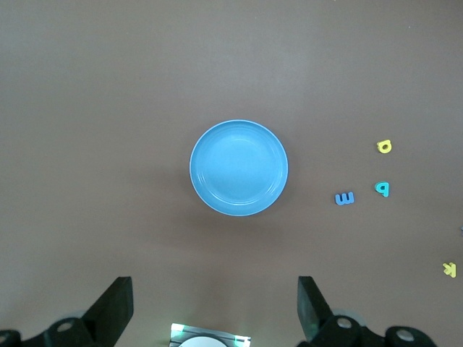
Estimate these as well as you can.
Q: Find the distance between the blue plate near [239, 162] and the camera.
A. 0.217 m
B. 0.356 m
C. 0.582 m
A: C
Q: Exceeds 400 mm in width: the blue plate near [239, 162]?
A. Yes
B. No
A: B
